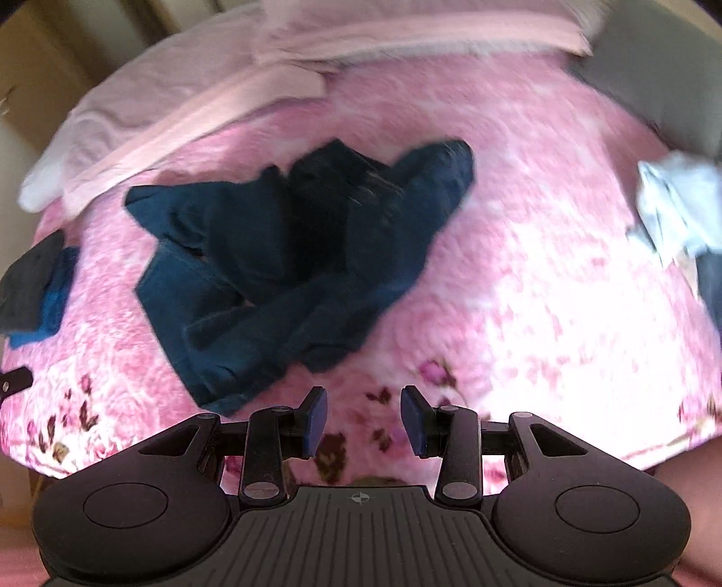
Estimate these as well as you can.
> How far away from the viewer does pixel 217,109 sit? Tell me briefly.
Pixel 217,109 is at a depth of 575mm.
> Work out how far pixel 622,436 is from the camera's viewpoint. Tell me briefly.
From the lens, pixel 622,436 is about 307mm away.
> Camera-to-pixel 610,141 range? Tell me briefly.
In this image, the depth of pixel 610,141 is roughly 463mm.
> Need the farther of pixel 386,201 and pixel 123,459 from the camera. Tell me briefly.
Measured from the camera, the farther of pixel 386,201 and pixel 123,459 is pixel 386,201.
